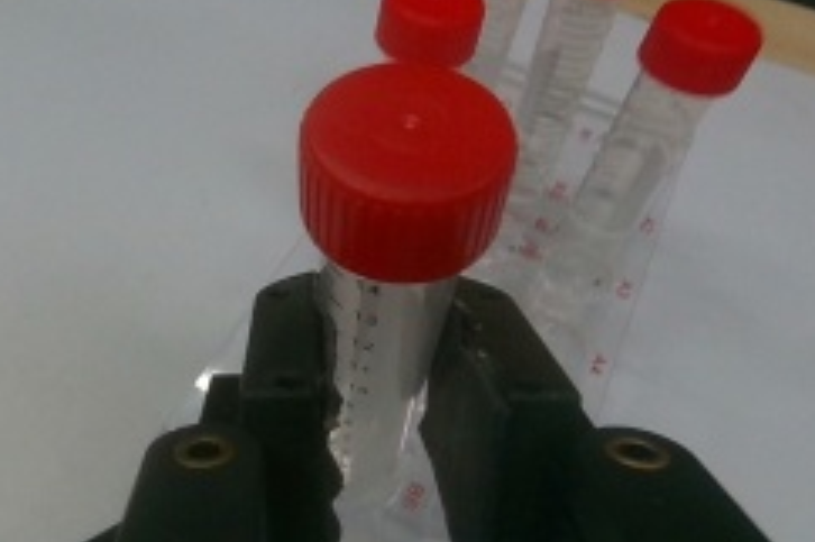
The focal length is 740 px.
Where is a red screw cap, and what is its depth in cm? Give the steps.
Pixel: (432, 5)
Edge pixels: (383, 8), (479, 27)
Size in pixels = √((479 − 383)² + (27 − 8)²) = 98 px
Actual size ≈ 1.9 cm
Depth = focal length × actual size / size in pixels = 740 × 1.9 / 98 = 14.3 cm
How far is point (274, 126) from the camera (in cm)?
30.7
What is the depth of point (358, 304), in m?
0.079
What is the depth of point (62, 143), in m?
0.296
